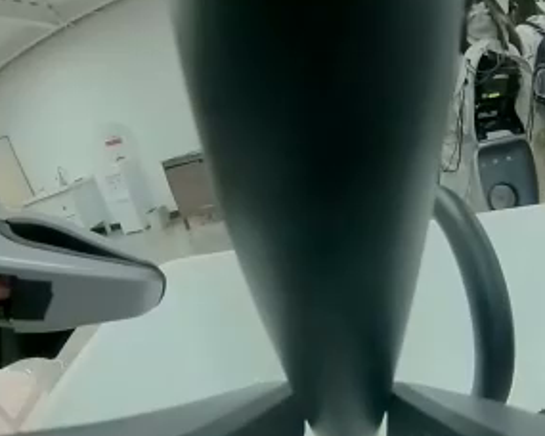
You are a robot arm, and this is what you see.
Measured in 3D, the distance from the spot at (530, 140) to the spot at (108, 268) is 1495 mm.
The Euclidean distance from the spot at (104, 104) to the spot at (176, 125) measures 1003 mm.
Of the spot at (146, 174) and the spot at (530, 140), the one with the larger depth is the spot at (146, 174).
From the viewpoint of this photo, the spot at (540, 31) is 938 mm away.
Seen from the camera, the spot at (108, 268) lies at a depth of 134 mm.
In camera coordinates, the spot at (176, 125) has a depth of 3287 mm.
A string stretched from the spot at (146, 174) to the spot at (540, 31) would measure 3860 mm.
